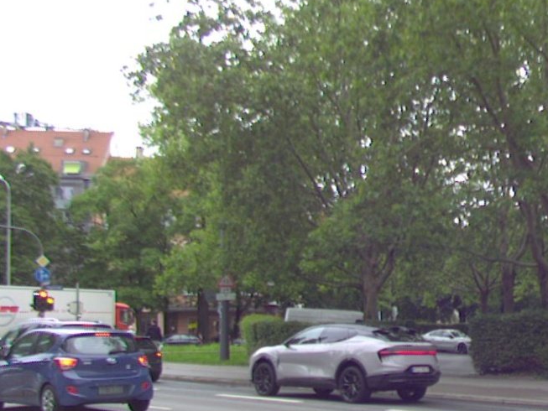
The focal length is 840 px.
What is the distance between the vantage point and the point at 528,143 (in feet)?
68.5

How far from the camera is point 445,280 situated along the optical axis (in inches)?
2280

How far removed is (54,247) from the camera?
73.1 m

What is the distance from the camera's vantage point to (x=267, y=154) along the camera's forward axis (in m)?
34.5

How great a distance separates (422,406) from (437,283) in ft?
131

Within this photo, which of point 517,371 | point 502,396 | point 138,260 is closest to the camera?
point 502,396

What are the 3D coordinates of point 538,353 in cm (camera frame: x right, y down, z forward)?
(710, 383, 2165)

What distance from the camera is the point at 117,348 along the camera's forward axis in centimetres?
1485

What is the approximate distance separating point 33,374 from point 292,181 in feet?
62.3

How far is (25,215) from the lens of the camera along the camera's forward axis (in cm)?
7163

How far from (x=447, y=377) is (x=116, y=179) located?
6046 cm

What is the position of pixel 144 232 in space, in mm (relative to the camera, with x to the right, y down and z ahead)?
(-10196, 2338, 73085)

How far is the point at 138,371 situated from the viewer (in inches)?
572

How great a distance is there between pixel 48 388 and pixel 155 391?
1.64m

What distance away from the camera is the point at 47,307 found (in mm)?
40093

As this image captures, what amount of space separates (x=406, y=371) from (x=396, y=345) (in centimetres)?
53

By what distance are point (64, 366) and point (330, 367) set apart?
577 centimetres

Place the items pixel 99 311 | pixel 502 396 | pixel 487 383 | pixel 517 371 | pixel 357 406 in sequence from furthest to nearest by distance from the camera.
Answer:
1. pixel 99 311
2. pixel 517 371
3. pixel 487 383
4. pixel 502 396
5. pixel 357 406

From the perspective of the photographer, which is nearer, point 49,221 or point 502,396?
point 502,396

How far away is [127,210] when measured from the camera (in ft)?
240

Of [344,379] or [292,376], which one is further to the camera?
[292,376]

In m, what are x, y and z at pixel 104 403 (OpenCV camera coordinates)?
(-2.66, 3.10, 14.07)

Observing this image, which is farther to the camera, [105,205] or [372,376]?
[105,205]
